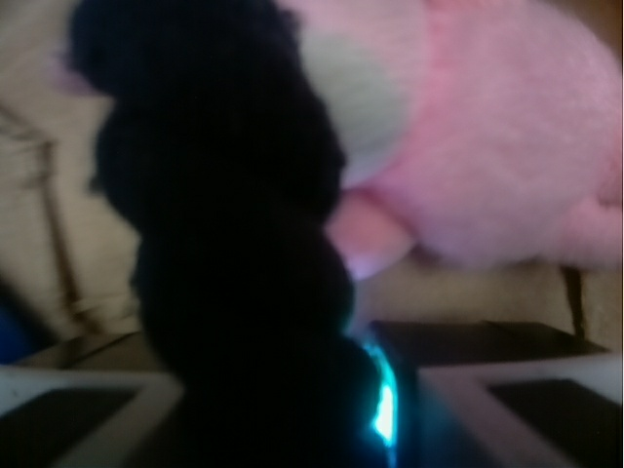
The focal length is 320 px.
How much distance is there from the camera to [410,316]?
7.5 cm

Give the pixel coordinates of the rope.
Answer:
(225, 245)

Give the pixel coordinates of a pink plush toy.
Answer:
(487, 146)
